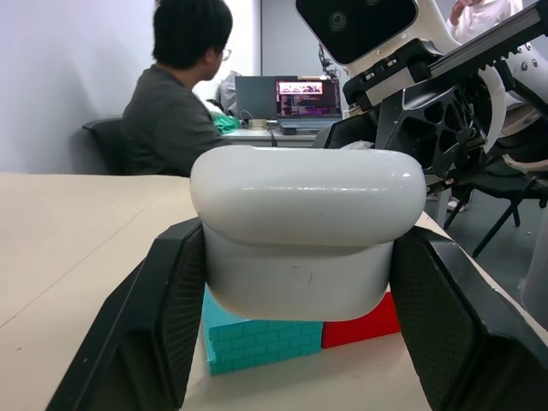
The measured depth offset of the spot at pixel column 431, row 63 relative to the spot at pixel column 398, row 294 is 49 mm.
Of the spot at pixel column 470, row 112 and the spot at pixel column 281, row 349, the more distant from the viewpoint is the spot at pixel column 281, row 349.
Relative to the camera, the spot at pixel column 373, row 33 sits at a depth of 146 mm.
